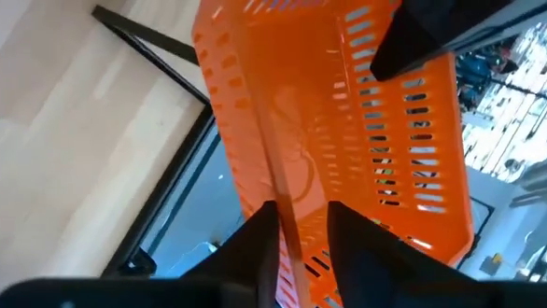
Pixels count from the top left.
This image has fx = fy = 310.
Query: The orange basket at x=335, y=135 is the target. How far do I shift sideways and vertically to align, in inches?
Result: 1.4 inches right and 0.1 inches up, then it's aligned.
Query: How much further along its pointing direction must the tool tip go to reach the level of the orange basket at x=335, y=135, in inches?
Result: Around 4.2 inches to go.
